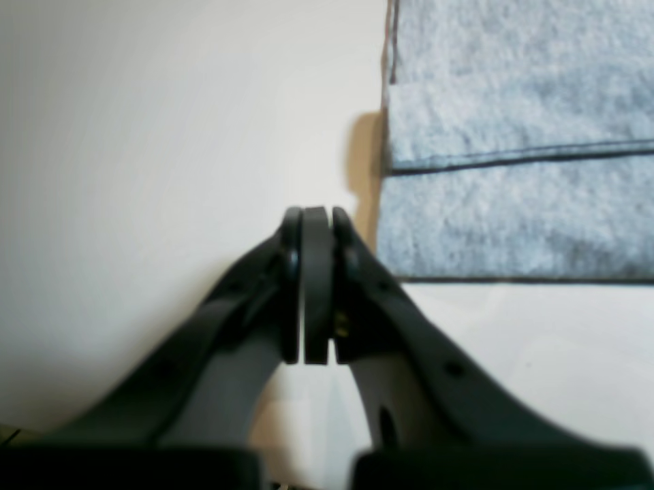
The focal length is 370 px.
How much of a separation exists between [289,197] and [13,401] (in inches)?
6.89

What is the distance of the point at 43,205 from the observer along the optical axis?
207 millimetres

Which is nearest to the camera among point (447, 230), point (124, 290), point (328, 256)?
point (328, 256)

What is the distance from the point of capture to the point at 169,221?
177 mm

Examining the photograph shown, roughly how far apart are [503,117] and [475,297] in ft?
0.21

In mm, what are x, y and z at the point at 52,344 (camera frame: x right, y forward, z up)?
(-139, 180, -50)

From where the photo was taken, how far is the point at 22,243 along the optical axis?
0.672 ft

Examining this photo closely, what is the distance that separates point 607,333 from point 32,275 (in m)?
0.26

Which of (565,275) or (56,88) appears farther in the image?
(56,88)

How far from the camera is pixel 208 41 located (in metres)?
0.20

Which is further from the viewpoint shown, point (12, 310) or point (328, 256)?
point (12, 310)

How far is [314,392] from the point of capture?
0.452 feet

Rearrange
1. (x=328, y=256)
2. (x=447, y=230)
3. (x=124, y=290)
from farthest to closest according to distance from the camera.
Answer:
1. (x=124, y=290)
2. (x=447, y=230)
3. (x=328, y=256)

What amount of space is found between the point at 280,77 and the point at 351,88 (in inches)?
1.49

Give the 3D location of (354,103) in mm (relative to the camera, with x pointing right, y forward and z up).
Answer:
(12, 165, 62)

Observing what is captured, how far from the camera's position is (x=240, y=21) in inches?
7.80

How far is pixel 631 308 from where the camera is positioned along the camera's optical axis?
117 millimetres

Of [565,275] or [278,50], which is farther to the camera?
[278,50]

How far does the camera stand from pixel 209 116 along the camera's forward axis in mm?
187

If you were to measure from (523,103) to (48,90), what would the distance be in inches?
10.87

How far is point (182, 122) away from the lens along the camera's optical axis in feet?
0.63

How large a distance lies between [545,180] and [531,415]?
0.10 metres

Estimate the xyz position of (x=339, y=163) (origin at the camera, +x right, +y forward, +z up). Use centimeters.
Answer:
(0.5, 15.9, 3.5)
